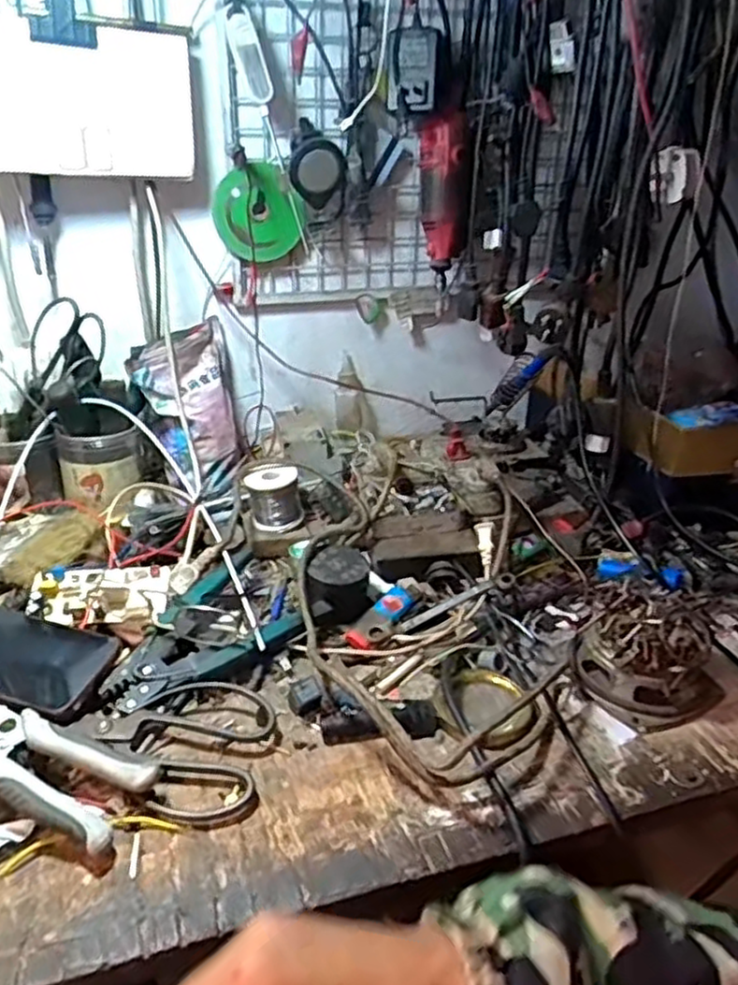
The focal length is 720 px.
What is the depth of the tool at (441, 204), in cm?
84.7
